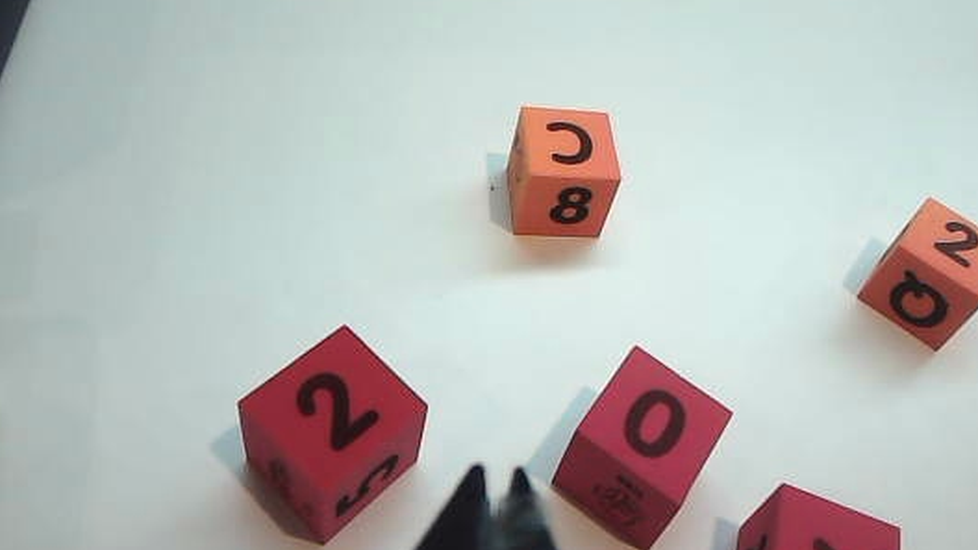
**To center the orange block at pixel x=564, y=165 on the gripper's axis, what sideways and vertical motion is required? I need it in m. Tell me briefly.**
Shift 0.001m left and 0.134m down.

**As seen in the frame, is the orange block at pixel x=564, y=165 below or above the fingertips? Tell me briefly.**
The orange block at pixel x=564, y=165 appears above the fingertips in the frame.

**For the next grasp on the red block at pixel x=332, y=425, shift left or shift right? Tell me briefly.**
Should be left.

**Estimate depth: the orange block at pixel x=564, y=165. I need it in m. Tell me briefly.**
The depth is 0.438m.

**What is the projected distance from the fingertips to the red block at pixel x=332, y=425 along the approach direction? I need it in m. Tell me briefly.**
Around 0.166m forward.

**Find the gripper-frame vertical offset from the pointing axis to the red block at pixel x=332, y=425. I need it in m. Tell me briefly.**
Go 0.162m down.

